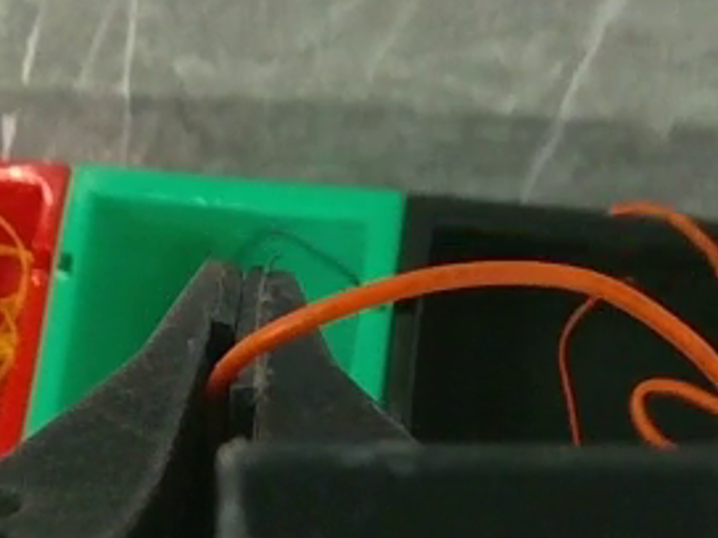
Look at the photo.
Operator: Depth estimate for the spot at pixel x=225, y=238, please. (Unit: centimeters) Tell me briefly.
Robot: Estimated at 42.9 cm.
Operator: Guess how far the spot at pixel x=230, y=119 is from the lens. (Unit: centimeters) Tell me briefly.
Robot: Depth: 47.4 cm.
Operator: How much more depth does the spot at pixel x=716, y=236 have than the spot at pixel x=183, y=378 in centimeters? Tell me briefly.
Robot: 24.2 cm behind.
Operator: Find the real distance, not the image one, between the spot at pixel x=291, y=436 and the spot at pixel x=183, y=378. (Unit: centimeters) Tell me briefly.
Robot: Approximately 1.7 cm.
